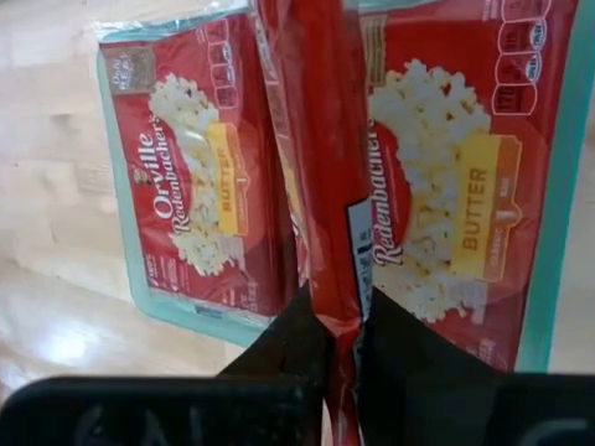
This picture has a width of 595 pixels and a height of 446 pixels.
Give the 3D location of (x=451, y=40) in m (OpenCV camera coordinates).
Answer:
(0.054, -0.064, 0.141)

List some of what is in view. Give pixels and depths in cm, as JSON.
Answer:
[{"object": "bag", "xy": [319, 149], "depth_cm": 6.2}]

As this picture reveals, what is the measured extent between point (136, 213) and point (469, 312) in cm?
20.8

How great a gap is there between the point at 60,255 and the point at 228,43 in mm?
375

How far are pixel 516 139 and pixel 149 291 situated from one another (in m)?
0.241

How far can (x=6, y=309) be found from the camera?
55.9 centimetres

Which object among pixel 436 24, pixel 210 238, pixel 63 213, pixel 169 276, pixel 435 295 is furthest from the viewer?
pixel 63 213

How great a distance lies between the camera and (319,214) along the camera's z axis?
0.065m

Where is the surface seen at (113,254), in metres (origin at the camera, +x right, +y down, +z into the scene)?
(-0.185, 0.032, 0.397)

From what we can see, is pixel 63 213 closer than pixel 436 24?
No

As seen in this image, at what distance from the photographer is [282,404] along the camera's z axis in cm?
3.5

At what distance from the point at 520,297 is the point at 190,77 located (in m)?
0.183

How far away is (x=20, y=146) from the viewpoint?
438mm

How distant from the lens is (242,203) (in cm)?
21.5

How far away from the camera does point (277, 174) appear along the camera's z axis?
204mm

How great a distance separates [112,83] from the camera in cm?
24.0

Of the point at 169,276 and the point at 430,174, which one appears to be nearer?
the point at 430,174

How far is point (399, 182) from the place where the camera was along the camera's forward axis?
16.4cm
